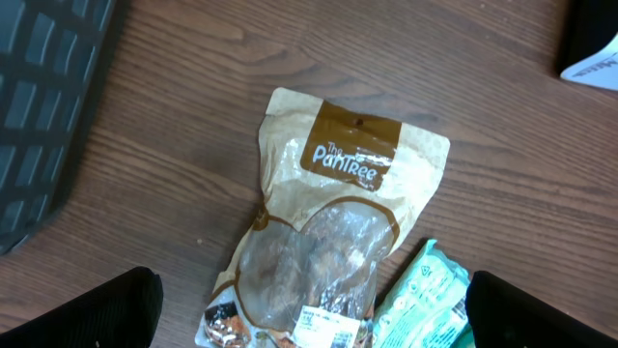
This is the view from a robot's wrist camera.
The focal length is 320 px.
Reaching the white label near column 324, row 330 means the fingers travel 0 inches to the right, 6 inches down and 4 inches forward.
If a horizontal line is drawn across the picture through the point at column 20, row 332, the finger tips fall above it.
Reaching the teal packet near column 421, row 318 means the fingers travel 4 inches to the right, 6 inches down and 5 inches forward.
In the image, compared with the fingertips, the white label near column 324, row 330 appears lower.
